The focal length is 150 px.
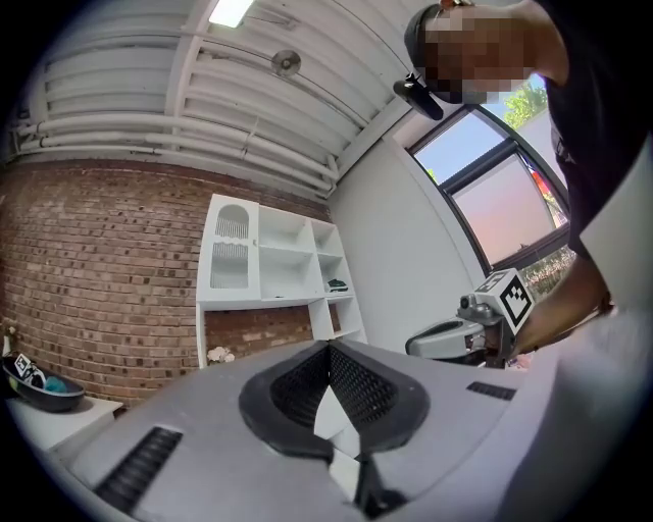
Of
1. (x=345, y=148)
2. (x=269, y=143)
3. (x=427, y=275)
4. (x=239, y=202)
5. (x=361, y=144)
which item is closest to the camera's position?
(x=239, y=202)

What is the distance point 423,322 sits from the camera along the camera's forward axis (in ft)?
3.287

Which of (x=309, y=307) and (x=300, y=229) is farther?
(x=300, y=229)

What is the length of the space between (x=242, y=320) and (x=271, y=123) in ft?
6.129

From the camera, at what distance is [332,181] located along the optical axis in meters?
1.733

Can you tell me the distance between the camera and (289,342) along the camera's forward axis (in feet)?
3.399

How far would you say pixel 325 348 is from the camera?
10.1cm

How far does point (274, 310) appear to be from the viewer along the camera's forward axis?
108.0 centimetres

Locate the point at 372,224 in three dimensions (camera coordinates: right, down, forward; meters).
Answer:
(0.436, -0.347, 1.451)

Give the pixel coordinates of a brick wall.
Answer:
(103,266)

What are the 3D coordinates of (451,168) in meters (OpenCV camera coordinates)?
(1.204, -0.898, 1.135)

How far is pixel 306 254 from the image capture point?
1.119m

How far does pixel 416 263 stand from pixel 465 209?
0.739 m

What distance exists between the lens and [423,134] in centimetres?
127.6

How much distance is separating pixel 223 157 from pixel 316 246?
50.56 inches

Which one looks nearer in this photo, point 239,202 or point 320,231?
point 239,202

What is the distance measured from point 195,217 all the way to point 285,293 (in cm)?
93.7

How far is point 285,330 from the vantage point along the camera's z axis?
1.058 m
